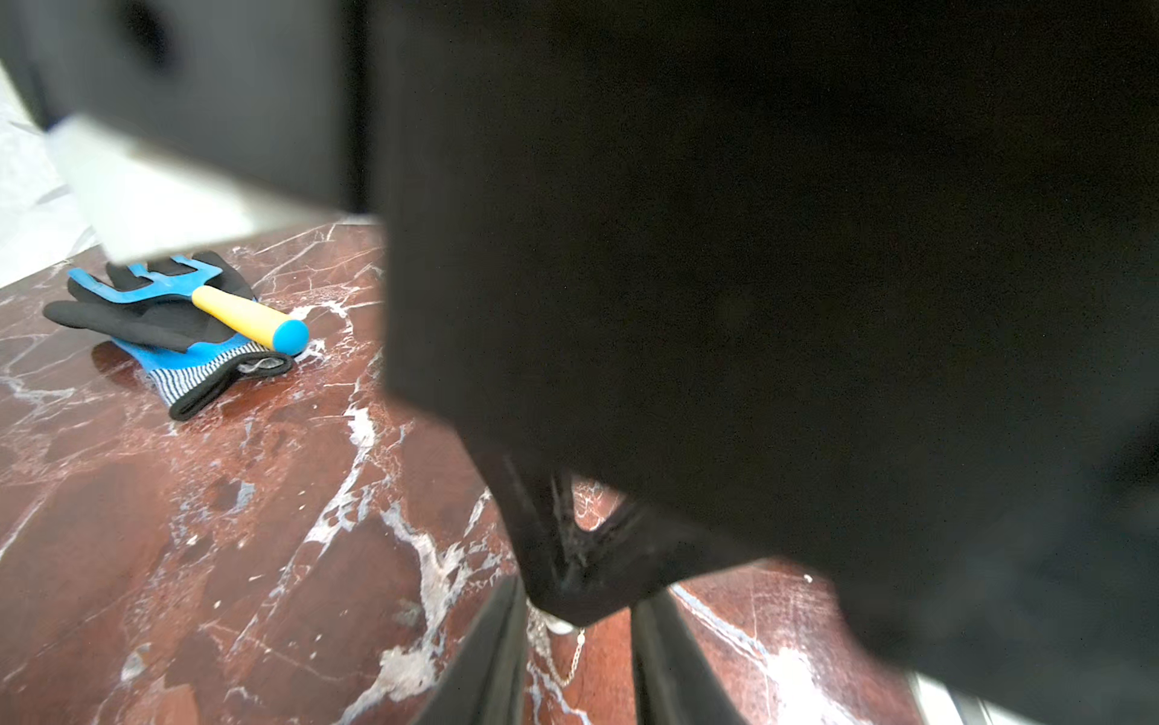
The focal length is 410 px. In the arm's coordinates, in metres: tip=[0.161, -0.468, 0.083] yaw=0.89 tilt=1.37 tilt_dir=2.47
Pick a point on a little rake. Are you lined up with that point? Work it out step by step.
Little rake: at (245, 318)
Spot straight below the gripper: (578, 590)
Offset right in the picture ≈ -0.238 m
Offset up in the picture ≈ 0.201 m
Picture right, in the arm's axes = (cos(yaw), sin(yaw)) = (cos(0.89), sin(0.89)) = (0.629, 0.777)
Picture up, in the arm's axes = (-sin(yaw), cos(yaw)) = (-0.777, 0.629)
Move = offset right × picture right + offset up × picture up = -0.238 × (0.629, 0.777) + 0.201 × (-0.777, 0.629) = (-0.306, -0.058) m
New position = tip + move = (0.161, -0.468) + (-0.306, -0.058) = (-0.145, -0.526) m
Distance to move = √((-0.306)² + (-0.058)²) = 0.311 m
Lined up (within 0.02 m)? 0.311 ≥ 0.02, so no
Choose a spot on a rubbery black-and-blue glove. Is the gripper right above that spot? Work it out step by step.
Rubbery black-and-blue glove: at (156, 326)
Spot straight below the gripper: (578, 590)
Offset right in the picture ≈ -0.310 m
Offset up in the picture ≈ 0.205 m
Picture right, in the arm's axes = (cos(yaw), sin(yaw)) = (cos(0.89), sin(0.89)) = (0.629, 0.777)
Picture up, in the arm's axes = (-sin(yaw), cos(yaw)) = (-0.777, 0.629)
Move = offset right × picture right + offset up × picture up = -0.310 × (0.629, 0.777) + 0.205 × (-0.777, 0.629) = (-0.354, -0.112) m
New position = tip + move = (0.161, -0.468) + (-0.354, -0.112) = (-0.193, -0.580) m
Distance to move = √((-0.354)² + (-0.112)²) = 0.371 m
Lined up (within 0.02 m)? 0.371 ≥ 0.02, so no
